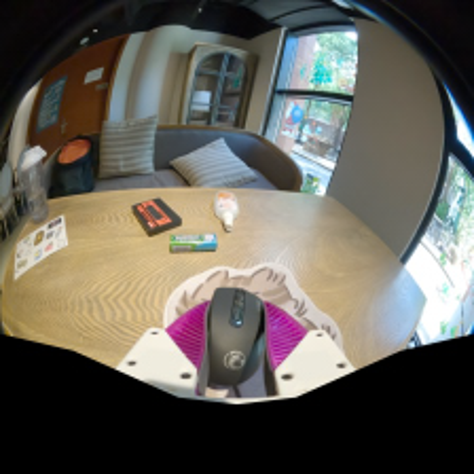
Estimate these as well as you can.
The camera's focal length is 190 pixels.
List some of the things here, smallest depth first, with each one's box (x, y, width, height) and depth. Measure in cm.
green blue box: [169, 233, 49, 19]; 32.1 cm
black red cassette tape: [131, 199, 51, 38]; 37.0 cm
white glue bottle: [214, 190, 25, 41]; 45.1 cm
striped pillow: [99, 116, 60, 62]; 95.7 cm
striped pillow: [169, 138, 89, 50]; 111.6 cm
gray sofa: [47, 125, 256, 68]; 128.1 cm

